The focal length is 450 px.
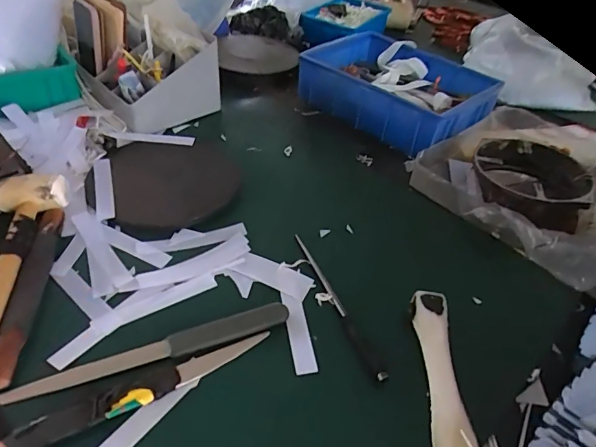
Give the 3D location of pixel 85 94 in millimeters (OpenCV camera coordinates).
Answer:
(-347, -211, 741)

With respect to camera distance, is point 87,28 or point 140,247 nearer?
point 140,247

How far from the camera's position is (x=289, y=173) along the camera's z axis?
65.5cm

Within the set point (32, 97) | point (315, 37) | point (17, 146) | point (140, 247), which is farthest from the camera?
point (315, 37)

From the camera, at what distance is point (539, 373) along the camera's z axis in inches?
17.57

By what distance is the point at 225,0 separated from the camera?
911mm

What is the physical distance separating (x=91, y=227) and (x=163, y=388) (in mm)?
238

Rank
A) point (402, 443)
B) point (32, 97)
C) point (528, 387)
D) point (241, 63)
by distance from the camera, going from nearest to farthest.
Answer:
1. point (402, 443)
2. point (528, 387)
3. point (32, 97)
4. point (241, 63)

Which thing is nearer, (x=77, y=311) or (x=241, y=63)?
(x=77, y=311)

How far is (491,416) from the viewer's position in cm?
41.2

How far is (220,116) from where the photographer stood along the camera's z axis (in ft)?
2.486

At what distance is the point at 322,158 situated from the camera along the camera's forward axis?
26.62 inches

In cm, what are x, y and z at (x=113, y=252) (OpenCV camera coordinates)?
(-21.2, 3.4, 52.2)

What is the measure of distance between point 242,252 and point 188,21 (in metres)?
0.426

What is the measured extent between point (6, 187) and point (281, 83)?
48.7 centimetres

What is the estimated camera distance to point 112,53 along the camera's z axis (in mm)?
719

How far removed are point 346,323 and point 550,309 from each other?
23.7 cm

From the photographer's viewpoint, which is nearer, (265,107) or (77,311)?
(77,311)

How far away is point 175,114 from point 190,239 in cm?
26.0

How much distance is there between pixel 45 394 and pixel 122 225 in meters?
0.219

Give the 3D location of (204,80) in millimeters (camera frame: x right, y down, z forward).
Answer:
(-150, -229, 726)

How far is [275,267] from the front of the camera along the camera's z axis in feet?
1.690

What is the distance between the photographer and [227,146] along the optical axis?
0.709 meters
